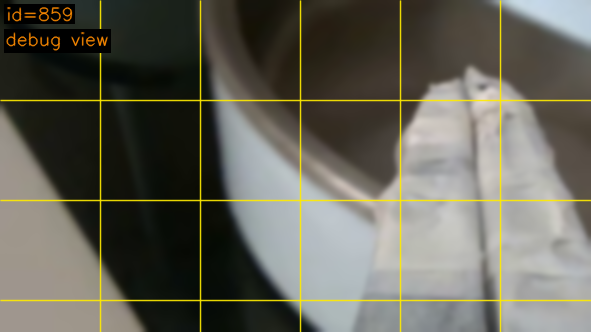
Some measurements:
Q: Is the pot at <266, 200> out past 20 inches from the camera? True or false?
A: False
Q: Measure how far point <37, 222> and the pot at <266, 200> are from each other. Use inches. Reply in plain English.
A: The straight-line distance between point <37, 222> and the pot at <266, 200> is 5.3 inches.
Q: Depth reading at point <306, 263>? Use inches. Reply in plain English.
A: Looking through the camera, point <306, 263> is about 9.2 inches away.
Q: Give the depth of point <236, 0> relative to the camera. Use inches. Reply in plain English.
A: The distance from the camera to point <236, 0> comes out to 10.5 inches.
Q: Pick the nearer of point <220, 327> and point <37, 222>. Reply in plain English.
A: Of point <220, 327> and point <37, 222>, nearest the camera position is point <220, 327>.
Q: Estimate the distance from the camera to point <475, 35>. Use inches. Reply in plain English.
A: Looking through the camera, point <475, 35> is about 15.2 inches away.
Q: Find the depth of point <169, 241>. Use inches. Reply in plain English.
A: Measured from the camera, point <169, 241> is 12.0 inches away.
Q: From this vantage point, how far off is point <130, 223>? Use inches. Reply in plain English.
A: The z-distance from the camera to point <130, 223> is 12.3 inches.
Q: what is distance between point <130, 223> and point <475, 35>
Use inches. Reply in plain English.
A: The straight-line distance between point <130, 223> and point <475, 35> is 9.3 inches.
